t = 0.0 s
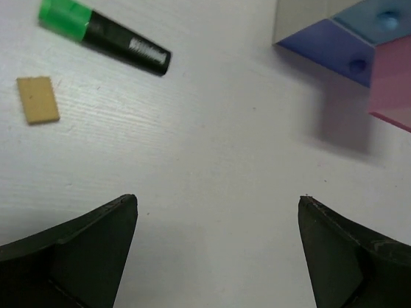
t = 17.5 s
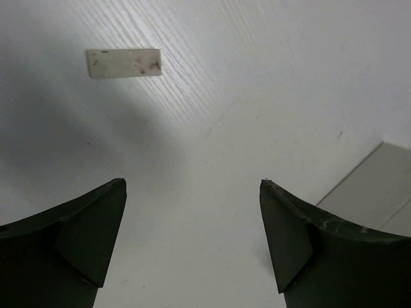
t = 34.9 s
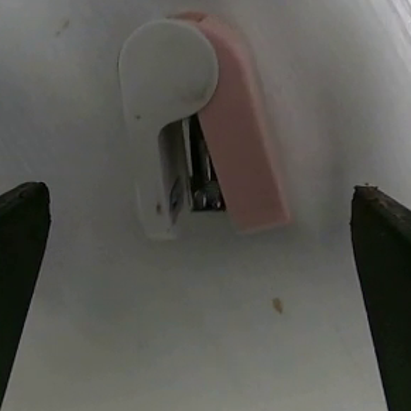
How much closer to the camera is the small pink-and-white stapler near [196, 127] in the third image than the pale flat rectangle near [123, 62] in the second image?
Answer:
5 cm
